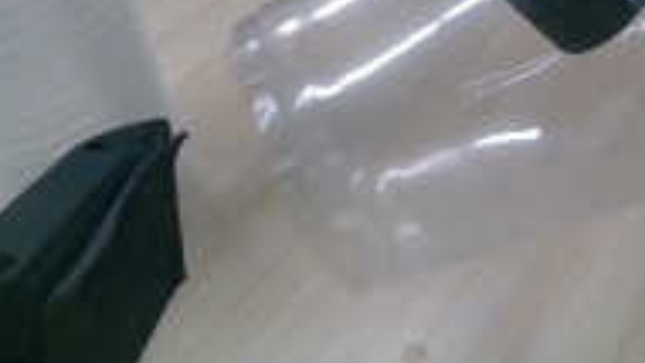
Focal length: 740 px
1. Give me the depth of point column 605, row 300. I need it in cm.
Roughly 20.1 cm.
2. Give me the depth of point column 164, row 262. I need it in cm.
Roughly 9.4 cm.
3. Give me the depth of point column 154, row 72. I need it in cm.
Roughly 21.6 cm.
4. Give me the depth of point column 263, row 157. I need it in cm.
Roughly 25.5 cm.
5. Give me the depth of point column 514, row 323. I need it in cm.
Roughly 20.0 cm.
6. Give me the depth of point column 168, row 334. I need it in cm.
Roughly 21.0 cm.
